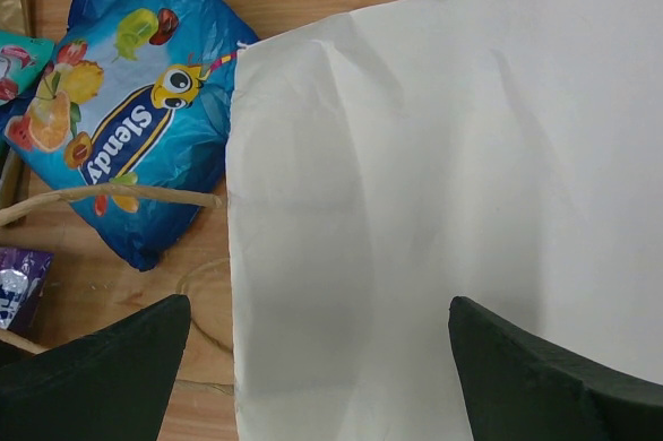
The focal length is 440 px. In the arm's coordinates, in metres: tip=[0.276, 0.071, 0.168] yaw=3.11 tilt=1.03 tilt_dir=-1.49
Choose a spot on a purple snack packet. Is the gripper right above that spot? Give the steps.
Purple snack packet: pixel (11, 273)
Spot straight below the gripper: (335, 310)
Gap right in the image ≈ -0.265 m
Gap up in the image ≈ 0.031 m
Image right, in the arm's axes = (cos(yaw), sin(yaw)) = (cos(3.11), sin(3.11)) = (-1.000, 0.032)
Image up, in the arm's axes = (-sin(yaw), cos(yaw)) = (-0.032, -1.000)
Move = gap right × image right + gap up × image up = -0.265 × (-1.000, 0.032) + 0.031 × (-0.032, -1.000) = (0.264, -0.039) m
Target = tip + move = (0.276, 0.071) + (0.264, -0.039) = (0.540, 0.032) m
Distance to move = √(0.264² + (-0.039)²) = 0.267 m
Lined up (within 0.02 m)? 0.267 ≥ 0.02, so no
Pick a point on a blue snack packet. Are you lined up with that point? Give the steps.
Blue snack packet: pixel (127, 106)
Spot straight below the gripper: (335, 310)
Gap right in the image ≈ -0.159 m
Gap up in the image ≈ 0.140 m
Image right, in the arm's axes = (cos(yaw), sin(yaw)) = (cos(3.11), sin(3.11)) = (-1.000, 0.032)
Image up, in the arm's axes = (-sin(yaw), cos(yaw)) = (-0.032, -1.000)
Move = gap right × image right + gap up × image up = -0.159 × (-1.000, 0.032) + 0.140 × (-0.032, -1.000) = (0.155, -0.145) m
Target = tip + move = (0.276, 0.071) + (0.155, -0.145) = (0.431, -0.074) m
Distance to move = √(0.155² + (-0.145)²) = 0.212 m
Lined up (within 0.02 m)? 0.212 ≥ 0.02, so no
